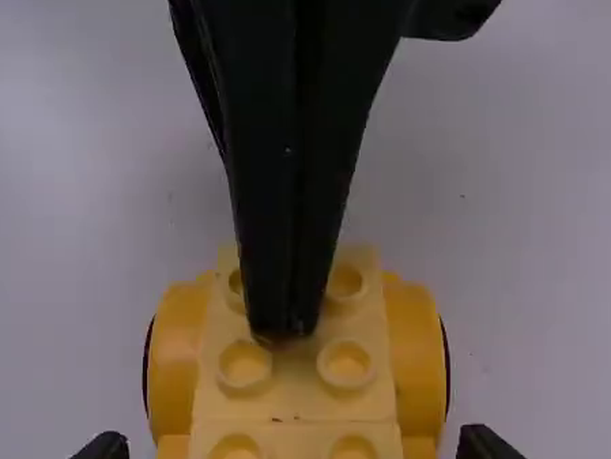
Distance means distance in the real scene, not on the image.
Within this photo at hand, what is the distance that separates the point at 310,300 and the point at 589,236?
12.1 centimetres

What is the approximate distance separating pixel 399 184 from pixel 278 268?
11.4 centimetres

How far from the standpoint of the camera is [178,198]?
0.585 ft

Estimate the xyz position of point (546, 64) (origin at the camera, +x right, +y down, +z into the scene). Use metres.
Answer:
(0.106, -0.073, 0.242)

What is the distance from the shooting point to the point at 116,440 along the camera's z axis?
8.4 cm

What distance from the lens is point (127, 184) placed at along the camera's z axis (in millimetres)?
184

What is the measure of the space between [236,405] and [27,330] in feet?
0.284

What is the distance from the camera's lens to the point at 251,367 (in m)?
0.086

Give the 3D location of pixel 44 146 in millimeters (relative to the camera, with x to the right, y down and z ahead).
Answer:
(-98, -31, 200)

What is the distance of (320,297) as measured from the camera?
3.17 inches

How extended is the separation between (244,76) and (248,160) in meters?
0.011

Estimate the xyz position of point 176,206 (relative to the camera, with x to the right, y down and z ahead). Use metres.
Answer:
(-0.042, -0.007, 0.175)

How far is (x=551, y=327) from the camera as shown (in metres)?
0.140

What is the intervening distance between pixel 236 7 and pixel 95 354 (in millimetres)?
106

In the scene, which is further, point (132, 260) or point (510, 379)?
point (132, 260)

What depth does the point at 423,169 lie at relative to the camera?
0.188 meters

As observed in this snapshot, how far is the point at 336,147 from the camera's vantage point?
0.227 feet

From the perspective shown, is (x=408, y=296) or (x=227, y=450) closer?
(x=227, y=450)

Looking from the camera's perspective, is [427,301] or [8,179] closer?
[427,301]

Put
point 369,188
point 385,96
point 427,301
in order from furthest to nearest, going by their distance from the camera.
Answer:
1. point 385,96
2. point 369,188
3. point 427,301

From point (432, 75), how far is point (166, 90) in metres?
0.113

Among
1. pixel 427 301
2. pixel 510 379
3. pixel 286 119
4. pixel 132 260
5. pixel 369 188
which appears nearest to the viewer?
pixel 286 119

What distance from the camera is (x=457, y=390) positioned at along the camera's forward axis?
12.7cm
